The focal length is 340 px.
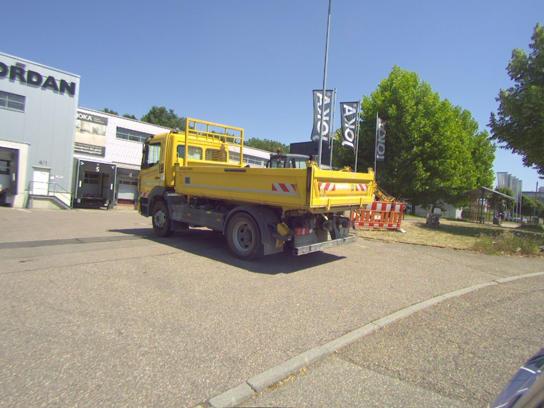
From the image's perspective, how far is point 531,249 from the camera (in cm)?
931

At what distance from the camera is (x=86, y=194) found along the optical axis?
1252 inches

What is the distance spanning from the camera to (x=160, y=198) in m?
9.67

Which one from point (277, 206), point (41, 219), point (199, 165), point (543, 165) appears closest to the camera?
point (277, 206)

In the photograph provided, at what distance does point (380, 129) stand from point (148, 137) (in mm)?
18771

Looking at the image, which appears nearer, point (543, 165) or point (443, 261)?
point (443, 261)

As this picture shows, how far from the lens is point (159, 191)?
889 centimetres

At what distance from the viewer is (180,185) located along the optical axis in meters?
8.16

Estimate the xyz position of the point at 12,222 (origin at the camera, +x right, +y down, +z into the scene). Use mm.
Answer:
(-8483, 592, 10731)

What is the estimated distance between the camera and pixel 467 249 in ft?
30.8

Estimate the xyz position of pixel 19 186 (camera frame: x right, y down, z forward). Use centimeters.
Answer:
(-2004, -134, 2607)

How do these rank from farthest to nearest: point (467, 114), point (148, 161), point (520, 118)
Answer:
point (467, 114) > point (520, 118) > point (148, 161)

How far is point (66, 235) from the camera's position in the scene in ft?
26.2

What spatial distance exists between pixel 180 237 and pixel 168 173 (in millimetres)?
1658

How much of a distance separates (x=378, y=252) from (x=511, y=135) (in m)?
10.6

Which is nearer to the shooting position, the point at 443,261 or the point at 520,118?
the point at 443,261

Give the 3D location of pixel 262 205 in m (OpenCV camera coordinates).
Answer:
(-0.20, 0.02, 6.97)

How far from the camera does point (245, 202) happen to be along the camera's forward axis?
764 centimetres

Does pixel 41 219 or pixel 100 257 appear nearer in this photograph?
pixel 100 257

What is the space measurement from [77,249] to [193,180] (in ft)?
9.10

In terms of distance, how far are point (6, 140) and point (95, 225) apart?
2115cm

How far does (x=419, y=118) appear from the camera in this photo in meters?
22.6

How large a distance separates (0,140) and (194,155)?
25.2 meters
